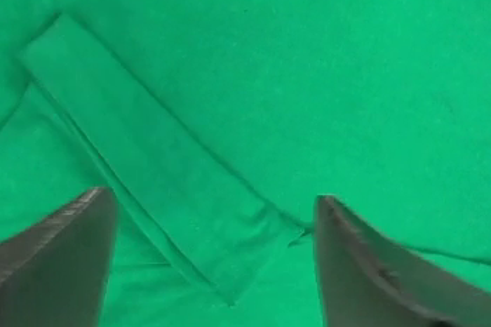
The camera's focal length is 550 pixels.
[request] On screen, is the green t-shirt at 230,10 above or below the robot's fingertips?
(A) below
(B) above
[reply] B
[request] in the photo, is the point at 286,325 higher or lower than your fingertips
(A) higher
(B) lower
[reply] B
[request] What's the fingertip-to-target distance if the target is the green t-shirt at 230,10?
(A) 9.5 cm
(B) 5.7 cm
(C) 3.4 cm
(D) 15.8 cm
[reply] D
